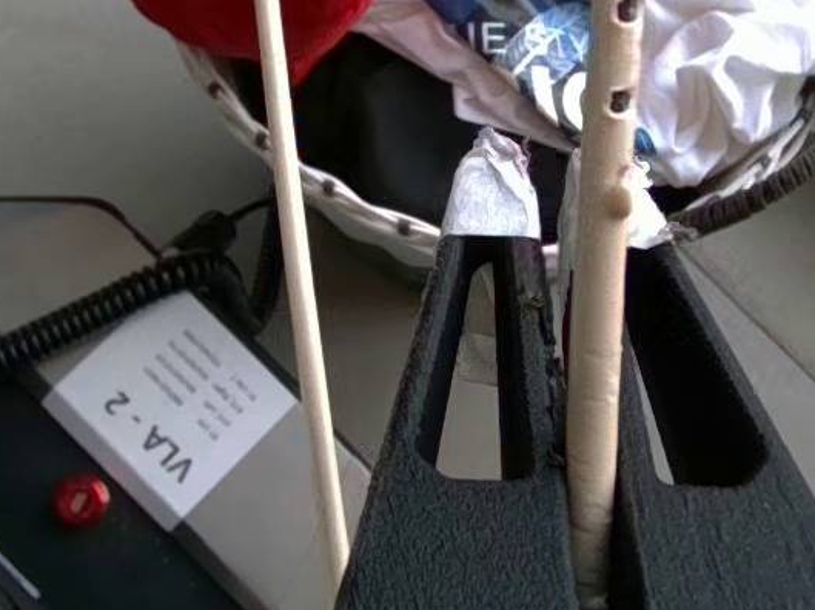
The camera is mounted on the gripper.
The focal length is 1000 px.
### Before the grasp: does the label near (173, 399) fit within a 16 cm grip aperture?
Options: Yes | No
Yes

